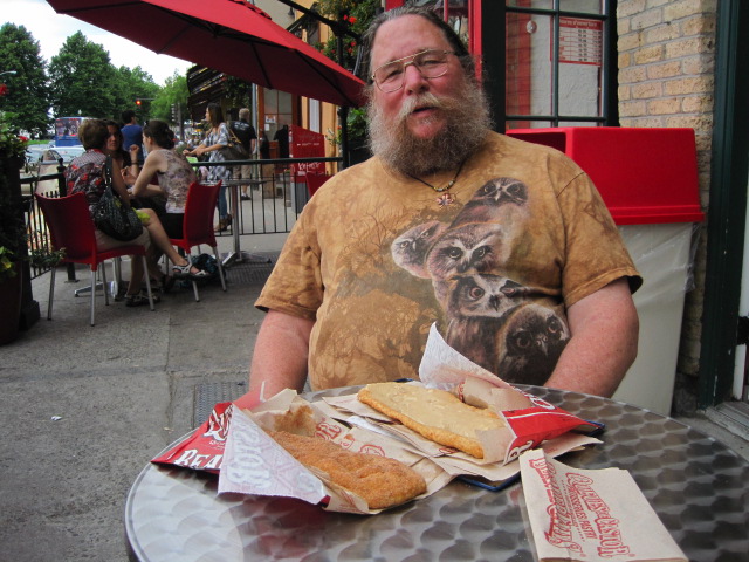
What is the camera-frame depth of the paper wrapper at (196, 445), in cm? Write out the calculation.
Opposite edges: (227, 402), (213, 473)
Physical size across the line of sight ~ 12.8 cm
Apparent size = sqrt((227 - 213)**2 + (473 - 402)**2) = 72 px
Focal length ~ 720 px
Distance = focal length * physical size / apparent size = 720 * 12.8 / 72 = 128.0 cm
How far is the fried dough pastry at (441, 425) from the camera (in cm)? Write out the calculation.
Opposite edges: (358, 392), (483, 445)
Physical size across the line of sight ~ 25.1 cm
Apparent size = sqrt((483 - 358)**2 + (445 - 392)**2) = 136 px
Distance = focal length * physical size / apparent size = 720 * 25.1 / 136 = 132.9 cm
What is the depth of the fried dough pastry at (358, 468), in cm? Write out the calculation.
Opposite edges: (270, 436), (425, 482)
Physical size across the line of sight ~ 25.8 cm
Apparent size = sqrt((425 - 270)**2 + (482 - 436)**2) = 162 px
Distance = focal length * physical size / apparent size = 720 * 25.8 / 162 = 114.7 cm
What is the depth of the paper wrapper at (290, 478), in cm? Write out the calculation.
Opposite edges: (225, 440), (451, 477)
Physical size across the line of sight ~ 33.9 cm
Apparent size = sqrt((451 - 225)**2 + (477 - 440)**2) = 229 px
Distance = focal length * physical size / apparent size = 720 * 33.9 / 229 = 106.6 cm
